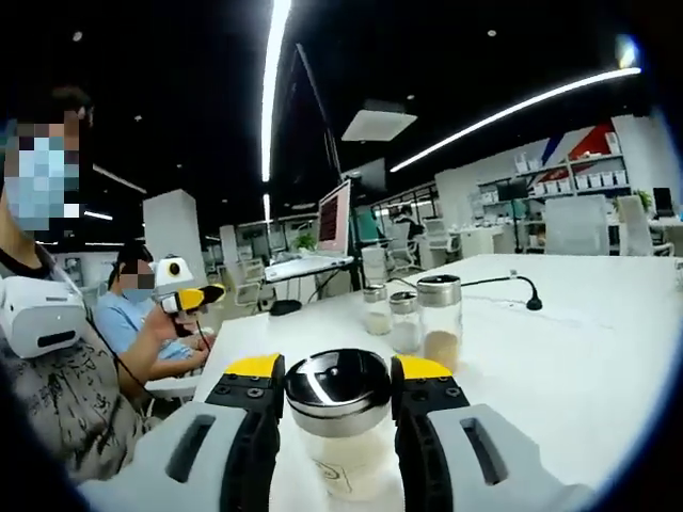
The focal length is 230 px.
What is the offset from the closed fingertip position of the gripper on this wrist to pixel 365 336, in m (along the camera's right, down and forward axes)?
(0.039, 0.100, 0.280)

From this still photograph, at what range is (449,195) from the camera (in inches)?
192.08

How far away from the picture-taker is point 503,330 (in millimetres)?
288

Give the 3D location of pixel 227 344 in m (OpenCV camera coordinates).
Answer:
(-0.252, 0.203, 0.438)

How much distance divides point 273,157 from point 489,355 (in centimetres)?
442.9

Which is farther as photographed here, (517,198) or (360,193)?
(517,198)

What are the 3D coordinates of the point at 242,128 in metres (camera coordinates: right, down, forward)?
(-1.411, -1.856, 2.710)

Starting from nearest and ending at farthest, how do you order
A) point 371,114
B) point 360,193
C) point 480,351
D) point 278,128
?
point 480,351, point 360,193, point 371,114, point 278,128

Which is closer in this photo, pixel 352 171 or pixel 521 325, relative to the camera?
pixel 521 325

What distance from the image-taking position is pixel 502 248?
3.042 meters

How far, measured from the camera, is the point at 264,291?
2.808m

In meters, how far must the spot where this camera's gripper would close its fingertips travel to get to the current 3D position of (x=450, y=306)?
0.153

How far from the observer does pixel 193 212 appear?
14.775 ft

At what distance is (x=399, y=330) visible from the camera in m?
0.317

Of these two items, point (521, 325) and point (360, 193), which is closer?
point (521, 325)

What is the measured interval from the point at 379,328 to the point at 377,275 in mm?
1828

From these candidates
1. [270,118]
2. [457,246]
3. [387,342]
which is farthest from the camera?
[457,246]

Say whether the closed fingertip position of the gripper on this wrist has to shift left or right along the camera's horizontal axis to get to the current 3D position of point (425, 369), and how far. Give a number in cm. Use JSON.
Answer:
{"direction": "right", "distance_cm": 2.6}

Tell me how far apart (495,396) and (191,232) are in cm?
546.7

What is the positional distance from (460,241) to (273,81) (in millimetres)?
3373

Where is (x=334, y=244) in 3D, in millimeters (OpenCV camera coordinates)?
(-15, -35, 772)

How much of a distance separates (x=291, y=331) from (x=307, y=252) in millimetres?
2562

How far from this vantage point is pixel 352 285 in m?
0.879

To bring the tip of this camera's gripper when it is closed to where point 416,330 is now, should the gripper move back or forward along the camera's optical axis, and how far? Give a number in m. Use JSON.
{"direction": "forward", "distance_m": 0.187}

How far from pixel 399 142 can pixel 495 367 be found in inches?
180.56

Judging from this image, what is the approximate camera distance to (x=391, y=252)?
2798 millimetres

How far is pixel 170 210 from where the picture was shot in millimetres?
3656
